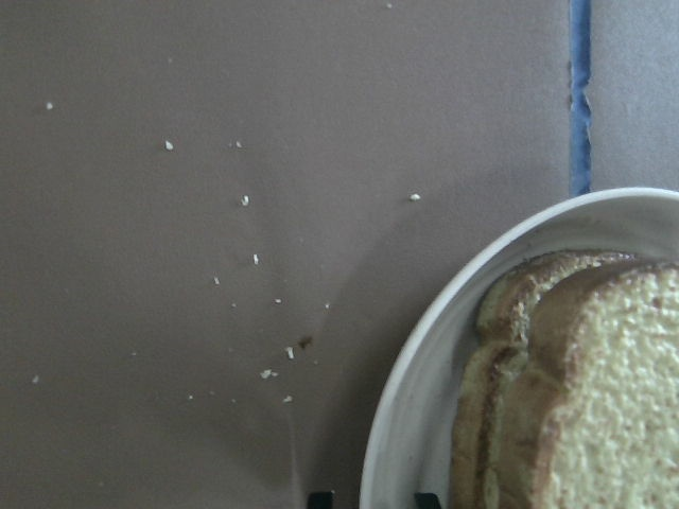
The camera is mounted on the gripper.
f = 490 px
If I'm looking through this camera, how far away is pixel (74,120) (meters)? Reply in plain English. Looking through the camera, pixel (74,120) is about 0.146 meters away.
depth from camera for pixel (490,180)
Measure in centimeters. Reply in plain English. From the viewpoint of this photo, pixel (490,180) is 18.2 centimeters away.
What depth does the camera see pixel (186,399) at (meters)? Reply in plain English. In camera coordinates, pixel (186,399) has a depth of 0.157 meters.
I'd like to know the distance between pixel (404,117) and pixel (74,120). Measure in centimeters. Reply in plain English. Between pixel (404,117) and pixel (74,120), the distance is 10.5 centimeters.
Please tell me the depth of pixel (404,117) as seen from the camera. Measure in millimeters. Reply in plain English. Measured from the camera, pixel (404,117) is 173 millimeters away.
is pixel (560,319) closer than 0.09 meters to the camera no
